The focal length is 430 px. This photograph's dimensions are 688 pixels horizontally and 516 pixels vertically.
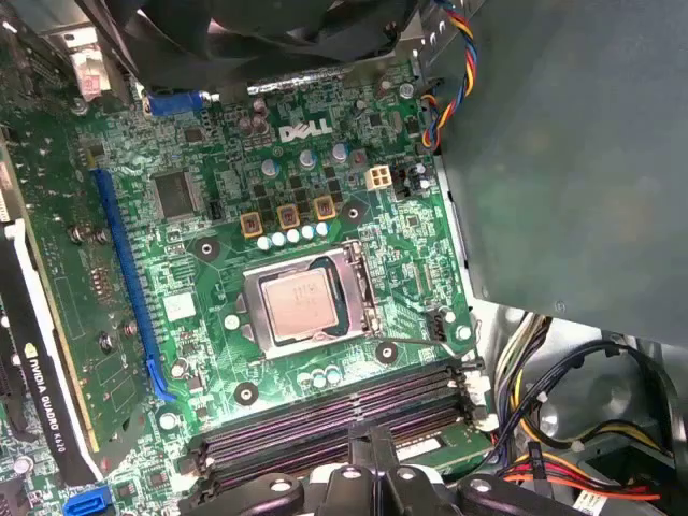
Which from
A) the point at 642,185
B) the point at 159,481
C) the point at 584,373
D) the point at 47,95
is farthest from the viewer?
the point at 584,373

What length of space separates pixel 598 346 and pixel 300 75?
0.230 meters

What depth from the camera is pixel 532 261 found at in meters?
0.179

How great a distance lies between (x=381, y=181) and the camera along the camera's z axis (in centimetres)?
21.1

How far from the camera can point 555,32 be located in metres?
0.134

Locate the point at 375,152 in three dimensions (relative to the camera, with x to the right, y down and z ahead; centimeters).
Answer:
(1.7, -5.9, 22.2)

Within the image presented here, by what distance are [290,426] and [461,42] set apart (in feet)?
0.655

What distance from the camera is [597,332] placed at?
0.847 ft

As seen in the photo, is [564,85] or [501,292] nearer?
[564,85]

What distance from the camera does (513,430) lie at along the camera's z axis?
0.229m

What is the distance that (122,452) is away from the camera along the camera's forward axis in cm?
16.0

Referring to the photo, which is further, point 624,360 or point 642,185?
point 624,360

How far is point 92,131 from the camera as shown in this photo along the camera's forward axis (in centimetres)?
19.9

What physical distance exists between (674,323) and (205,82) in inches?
6.71

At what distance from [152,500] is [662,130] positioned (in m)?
0.252

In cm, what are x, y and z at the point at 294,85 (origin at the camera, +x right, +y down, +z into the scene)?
(-2.4, -9.1, 21.4)

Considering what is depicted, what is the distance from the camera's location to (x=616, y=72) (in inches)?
4.58

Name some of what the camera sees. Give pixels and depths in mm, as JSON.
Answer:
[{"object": "green motherboard", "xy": [355, 215], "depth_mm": 220}, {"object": "cpu", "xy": [302, 304], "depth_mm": 212}]
